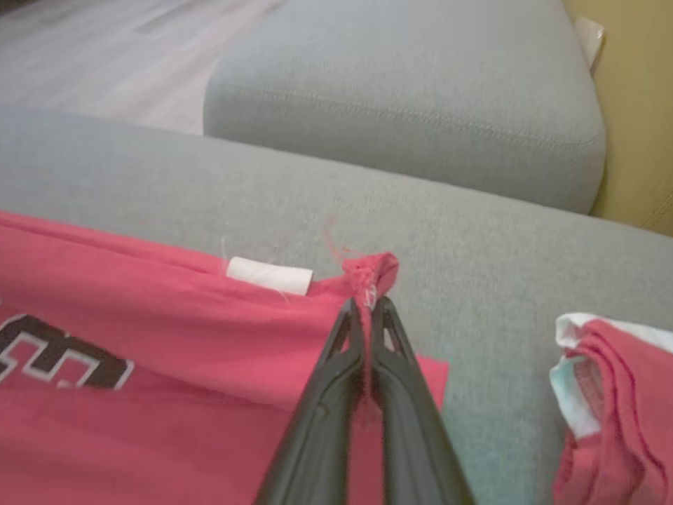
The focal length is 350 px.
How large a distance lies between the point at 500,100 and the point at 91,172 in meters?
0.434

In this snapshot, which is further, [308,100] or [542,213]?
[308,100]

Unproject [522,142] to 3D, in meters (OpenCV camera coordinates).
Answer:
(0.222, -0.132, 0.406)

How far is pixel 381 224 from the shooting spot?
0.243 metres

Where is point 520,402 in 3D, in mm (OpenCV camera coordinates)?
(88, 72, 154)

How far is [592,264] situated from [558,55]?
44.8 centimetres

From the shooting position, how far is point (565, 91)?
446mm

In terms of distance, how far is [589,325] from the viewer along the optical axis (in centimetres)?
13.0

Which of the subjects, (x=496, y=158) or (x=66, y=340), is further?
(x=496, y=158)

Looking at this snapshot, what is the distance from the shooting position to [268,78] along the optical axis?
473mm

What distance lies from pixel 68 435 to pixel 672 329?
31.7 cm

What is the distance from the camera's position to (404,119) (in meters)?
0.431

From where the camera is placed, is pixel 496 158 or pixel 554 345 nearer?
pixel 554 345

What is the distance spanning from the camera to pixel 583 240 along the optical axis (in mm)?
244

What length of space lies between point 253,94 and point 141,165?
0.763 feet

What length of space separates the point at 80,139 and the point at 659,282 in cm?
47.5

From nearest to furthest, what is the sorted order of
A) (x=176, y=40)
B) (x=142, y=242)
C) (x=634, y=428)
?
(x=634, y=428), (x=142, y=242), (x=176, y=40)

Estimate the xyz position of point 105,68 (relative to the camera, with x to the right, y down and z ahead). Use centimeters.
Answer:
(-81.3, -64.8, 130.8)

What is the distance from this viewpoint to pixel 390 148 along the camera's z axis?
1.455 feet

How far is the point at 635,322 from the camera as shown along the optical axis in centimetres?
18.9

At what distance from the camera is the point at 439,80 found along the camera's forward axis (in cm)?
44.4

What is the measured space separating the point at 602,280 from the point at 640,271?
0.039m

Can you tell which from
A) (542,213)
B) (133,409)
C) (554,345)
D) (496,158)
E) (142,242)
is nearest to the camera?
(133,409)
